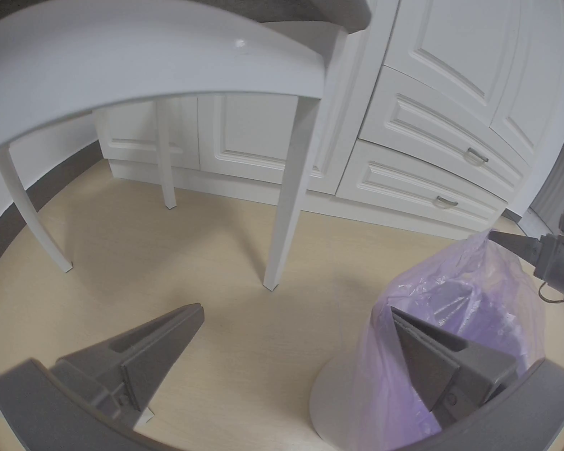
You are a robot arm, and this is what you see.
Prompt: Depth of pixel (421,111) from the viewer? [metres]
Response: 0.336 metres

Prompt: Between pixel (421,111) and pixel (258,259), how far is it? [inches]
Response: 21.2 inches

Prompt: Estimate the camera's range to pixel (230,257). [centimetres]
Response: 41.8 centimetres

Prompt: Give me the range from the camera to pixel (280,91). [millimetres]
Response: 99 millimetres

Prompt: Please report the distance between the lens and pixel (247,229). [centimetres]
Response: 49.6 centimetres

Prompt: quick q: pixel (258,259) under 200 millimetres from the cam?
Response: no

